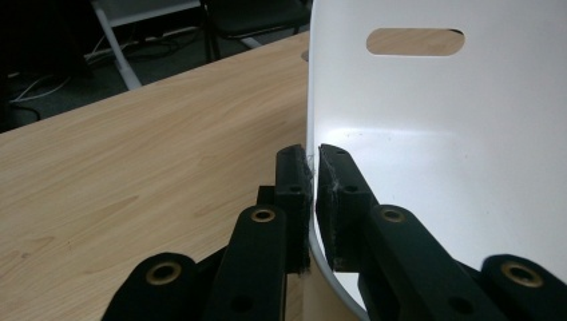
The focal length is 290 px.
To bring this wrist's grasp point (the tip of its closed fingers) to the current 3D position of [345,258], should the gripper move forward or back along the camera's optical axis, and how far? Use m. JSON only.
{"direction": "back", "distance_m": 0.032}

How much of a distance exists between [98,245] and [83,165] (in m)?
0.110

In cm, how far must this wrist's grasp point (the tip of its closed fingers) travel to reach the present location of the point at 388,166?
18.5

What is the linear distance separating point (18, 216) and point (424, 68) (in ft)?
1.295

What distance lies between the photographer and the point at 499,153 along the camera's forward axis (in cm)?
25.2

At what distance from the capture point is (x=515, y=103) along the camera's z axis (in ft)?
0.783

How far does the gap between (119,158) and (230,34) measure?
81.3 centimetres

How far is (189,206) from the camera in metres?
0.264

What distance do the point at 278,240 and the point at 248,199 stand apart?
205 mm

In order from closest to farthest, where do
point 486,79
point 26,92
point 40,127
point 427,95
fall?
point 486,79 → point 427,95 → point 40,127 → point 26,92

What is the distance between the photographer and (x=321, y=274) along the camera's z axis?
0.252ft

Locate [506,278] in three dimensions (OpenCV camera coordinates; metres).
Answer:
(0.043, 0.023, 0.056)

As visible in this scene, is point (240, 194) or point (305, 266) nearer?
point (305, 266)

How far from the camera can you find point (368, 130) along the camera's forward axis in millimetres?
303

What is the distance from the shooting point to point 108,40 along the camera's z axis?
152.1 cm

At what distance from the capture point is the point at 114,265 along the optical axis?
226 mm

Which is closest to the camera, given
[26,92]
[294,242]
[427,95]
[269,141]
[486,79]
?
[294,242]

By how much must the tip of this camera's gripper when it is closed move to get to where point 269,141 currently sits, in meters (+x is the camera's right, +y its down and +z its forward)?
(-0.025, -0.029, 0.209)

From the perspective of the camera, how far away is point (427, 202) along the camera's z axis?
0.250 m

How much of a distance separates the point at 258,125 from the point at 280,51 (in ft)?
0.631

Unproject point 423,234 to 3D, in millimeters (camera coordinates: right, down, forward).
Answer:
(31, 17, 65)

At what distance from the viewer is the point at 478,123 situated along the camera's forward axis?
266mm

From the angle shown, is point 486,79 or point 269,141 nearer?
point 486,79

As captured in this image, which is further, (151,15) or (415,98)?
(151,15)

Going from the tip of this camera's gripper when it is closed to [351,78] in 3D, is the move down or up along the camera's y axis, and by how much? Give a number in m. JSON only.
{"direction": "up", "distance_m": 0.086}

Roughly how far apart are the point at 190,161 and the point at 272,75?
18.9cm

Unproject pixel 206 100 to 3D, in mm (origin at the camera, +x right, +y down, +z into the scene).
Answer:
(-101, -79, 381)
